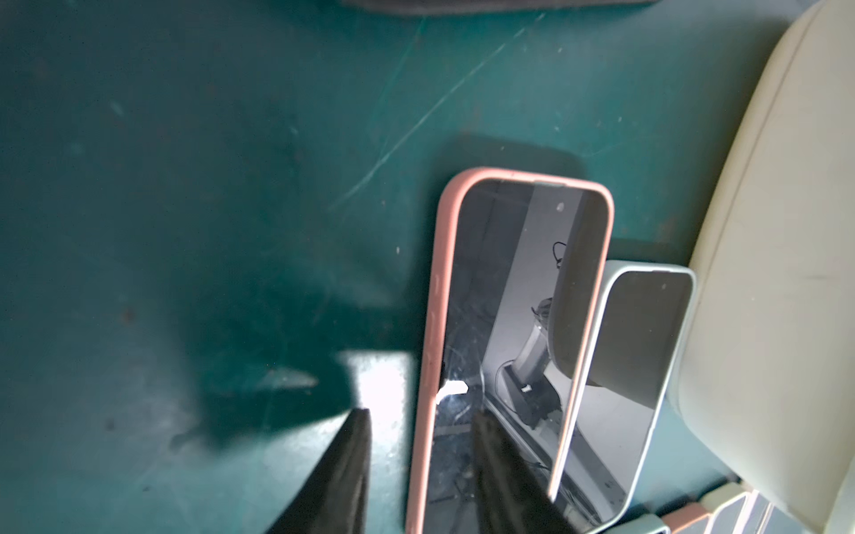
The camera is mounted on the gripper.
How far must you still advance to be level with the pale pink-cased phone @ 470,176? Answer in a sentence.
To be level with the pale pink-cased phone @ 470,176, the gripper must still advance 1.1in.

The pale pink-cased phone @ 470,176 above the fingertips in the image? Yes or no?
Yes.

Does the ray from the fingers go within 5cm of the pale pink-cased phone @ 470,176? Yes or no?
no

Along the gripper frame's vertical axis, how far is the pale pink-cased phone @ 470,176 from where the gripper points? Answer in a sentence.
In the gripper frame, the vertical correction needed to align with the pale pink-cased phone @ 470,176 is 2.7in up.

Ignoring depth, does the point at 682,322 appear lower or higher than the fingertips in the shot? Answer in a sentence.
The point at 682,322 is higher in the shot.

